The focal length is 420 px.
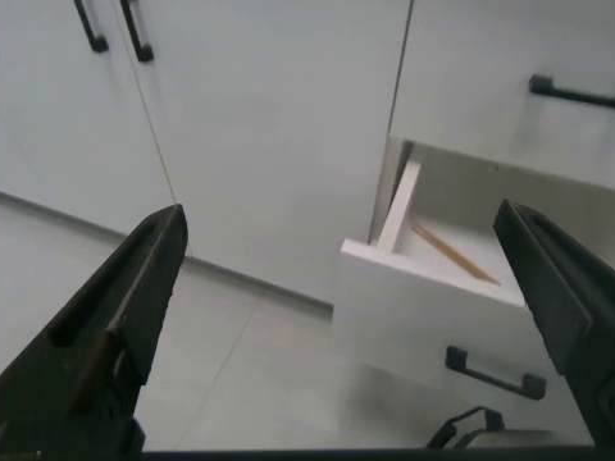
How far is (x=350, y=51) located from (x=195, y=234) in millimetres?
499

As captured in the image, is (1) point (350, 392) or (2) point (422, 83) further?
(1) point (350, 392)

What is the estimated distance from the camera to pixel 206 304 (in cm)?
92.0

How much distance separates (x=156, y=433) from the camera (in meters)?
0.756

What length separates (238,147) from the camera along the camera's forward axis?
628mm

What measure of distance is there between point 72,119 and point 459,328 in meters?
0.695

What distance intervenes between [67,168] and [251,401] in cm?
57.8

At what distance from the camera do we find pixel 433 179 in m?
0.718

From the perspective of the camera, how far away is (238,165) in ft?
2.144

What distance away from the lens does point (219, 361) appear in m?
0.841

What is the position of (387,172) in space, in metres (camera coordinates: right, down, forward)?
(0.105, -0.078, 0.566)

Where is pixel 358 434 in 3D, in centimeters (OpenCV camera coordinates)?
(8.9, 36.6, 74.8)

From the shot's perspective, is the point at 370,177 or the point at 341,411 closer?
the point at 370,177

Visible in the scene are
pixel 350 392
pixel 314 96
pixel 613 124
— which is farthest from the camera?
pixel 350 392

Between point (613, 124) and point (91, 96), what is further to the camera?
point (91, 96)

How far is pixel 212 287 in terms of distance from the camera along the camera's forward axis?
0.944m

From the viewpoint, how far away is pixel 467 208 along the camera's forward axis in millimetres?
680

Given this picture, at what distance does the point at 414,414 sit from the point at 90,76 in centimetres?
78.8

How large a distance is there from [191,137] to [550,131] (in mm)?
483

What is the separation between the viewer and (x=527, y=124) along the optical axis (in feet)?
1.478

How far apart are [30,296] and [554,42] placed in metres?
1.060

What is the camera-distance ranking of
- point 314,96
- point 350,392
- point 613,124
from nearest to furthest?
1. point 613,124
2. point 314,96
3. point 350,392

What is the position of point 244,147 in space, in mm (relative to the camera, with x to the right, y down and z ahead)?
(-95, -122, 624)
